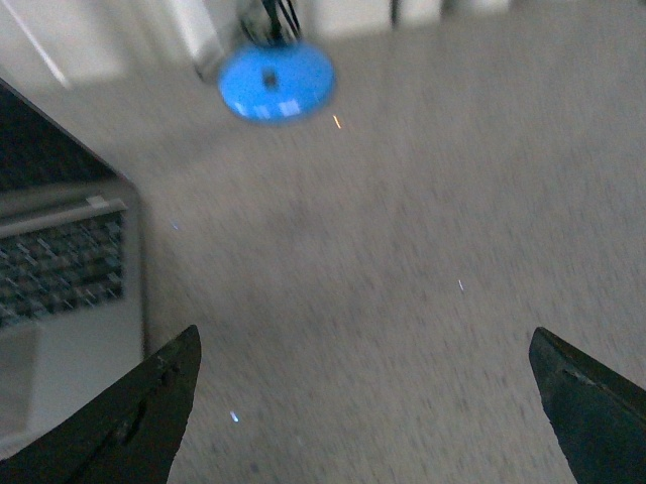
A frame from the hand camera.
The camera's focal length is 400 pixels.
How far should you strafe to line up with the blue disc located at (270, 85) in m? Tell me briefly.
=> 0.068 m to the left, more or less.
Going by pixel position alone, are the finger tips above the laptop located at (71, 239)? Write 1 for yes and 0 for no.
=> 0.
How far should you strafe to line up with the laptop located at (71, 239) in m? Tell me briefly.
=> 0.242 m to the left, more or less.
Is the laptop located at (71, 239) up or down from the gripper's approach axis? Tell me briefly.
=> Move down.
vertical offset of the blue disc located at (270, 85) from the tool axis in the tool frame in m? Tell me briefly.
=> Jog 0.003 m up.
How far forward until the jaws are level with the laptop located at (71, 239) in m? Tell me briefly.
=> Looks like 0.247 m.
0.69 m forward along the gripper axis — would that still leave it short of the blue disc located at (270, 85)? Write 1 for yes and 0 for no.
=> 0
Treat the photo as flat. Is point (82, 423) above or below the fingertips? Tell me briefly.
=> In the photo, point (82, 423) is below the fingertips.
